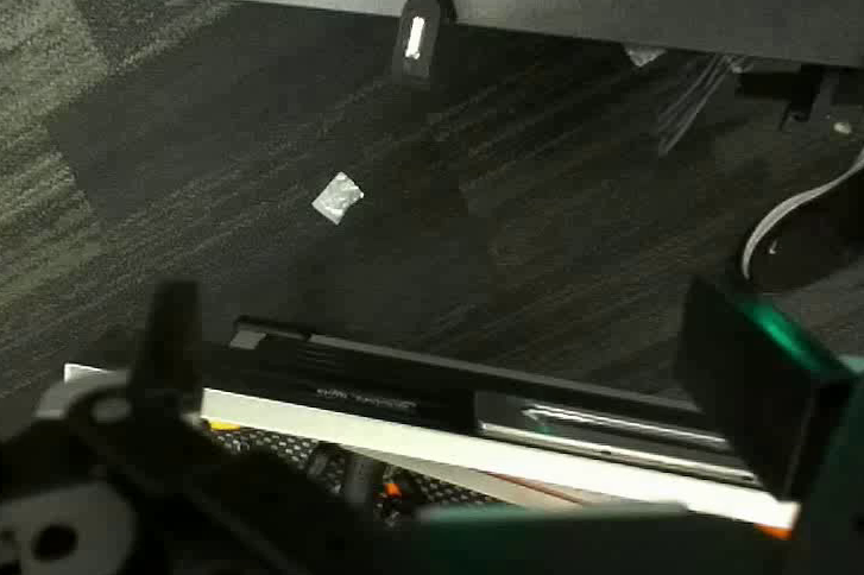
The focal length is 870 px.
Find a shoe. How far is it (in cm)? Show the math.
Location: (836, 220)
Endpoints: (811, 189), (857, 256)
Size in the image = √((857 - 811)² + (256 - 189)²) = 81 px
True size ≈ 10.6 cm
Distance = focal length × true size / size in the image = 870 × 10.6 / 81 = 113.9 cm
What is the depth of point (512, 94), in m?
1.209
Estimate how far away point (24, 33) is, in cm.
129.5
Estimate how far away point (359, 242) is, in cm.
128.0
